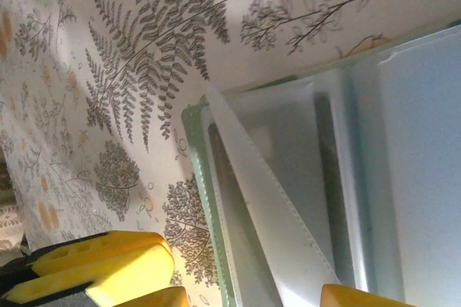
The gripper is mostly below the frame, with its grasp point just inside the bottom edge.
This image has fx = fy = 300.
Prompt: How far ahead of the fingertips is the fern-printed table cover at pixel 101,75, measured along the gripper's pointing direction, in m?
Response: 0.141 metres.

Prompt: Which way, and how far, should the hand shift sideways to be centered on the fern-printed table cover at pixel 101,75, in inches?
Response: Left 3.9 inches.

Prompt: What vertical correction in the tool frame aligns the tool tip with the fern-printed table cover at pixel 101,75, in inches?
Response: Up 2.1 inches.

